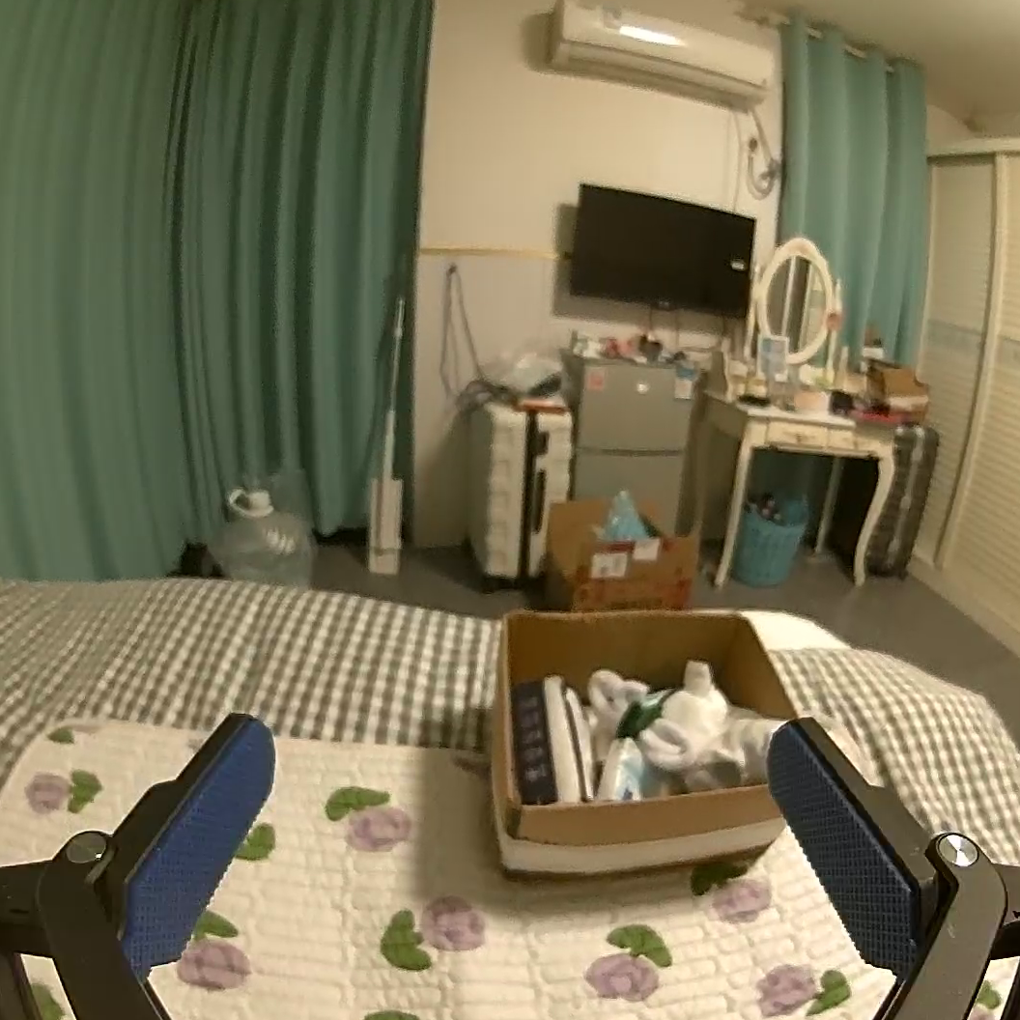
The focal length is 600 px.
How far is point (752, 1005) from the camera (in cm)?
29.0
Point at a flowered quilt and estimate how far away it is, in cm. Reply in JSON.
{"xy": [376, 994], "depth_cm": 28.9}
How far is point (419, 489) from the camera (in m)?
2.305
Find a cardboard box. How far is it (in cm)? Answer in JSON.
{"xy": [590, 576], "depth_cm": 171.2}
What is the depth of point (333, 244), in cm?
192.4
